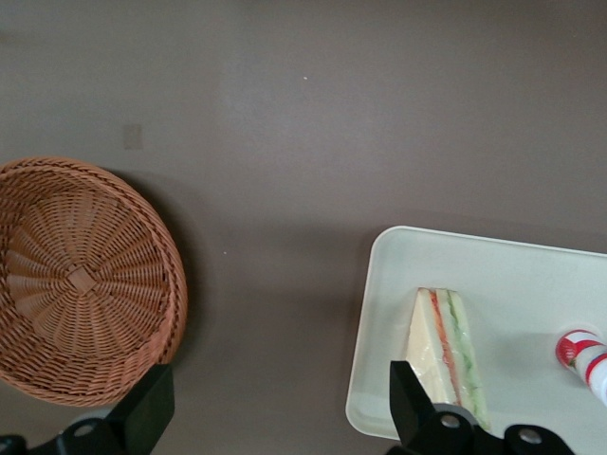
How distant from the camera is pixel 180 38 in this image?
16.25 inches

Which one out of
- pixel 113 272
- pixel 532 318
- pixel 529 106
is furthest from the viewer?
pixel 113 272

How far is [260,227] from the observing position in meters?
0.438

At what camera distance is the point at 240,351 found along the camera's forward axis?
18.32 inches

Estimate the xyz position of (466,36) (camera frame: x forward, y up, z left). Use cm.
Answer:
(38.5, 20.7, -16.8)

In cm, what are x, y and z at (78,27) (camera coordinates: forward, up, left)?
(42.2, 23.7, 26.3)

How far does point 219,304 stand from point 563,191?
1.367 feet

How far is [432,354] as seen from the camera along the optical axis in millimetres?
378

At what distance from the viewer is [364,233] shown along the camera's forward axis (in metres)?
0.427

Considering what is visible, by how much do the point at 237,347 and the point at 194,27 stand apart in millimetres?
381

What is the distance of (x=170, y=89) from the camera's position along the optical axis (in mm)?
423

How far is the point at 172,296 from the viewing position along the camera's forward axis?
0.400 m

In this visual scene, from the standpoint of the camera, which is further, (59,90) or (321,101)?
(59,90)

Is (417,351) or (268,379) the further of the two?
(268,379)

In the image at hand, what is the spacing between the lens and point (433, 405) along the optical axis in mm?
106

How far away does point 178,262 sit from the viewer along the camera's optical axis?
0.395m

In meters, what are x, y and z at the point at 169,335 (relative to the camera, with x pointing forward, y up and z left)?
(0.405, -0.113, 0.151)

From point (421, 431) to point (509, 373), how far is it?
417mm

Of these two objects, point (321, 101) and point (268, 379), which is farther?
point (268, 379)

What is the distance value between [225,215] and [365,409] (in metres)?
0.297

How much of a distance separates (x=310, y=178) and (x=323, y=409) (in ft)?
0.960

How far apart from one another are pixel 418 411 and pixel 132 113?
1.471 ft

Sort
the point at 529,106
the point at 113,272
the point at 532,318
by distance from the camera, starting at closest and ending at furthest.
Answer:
1. the point at 529,106
2. the point at 532,318
3. the point at 113,272
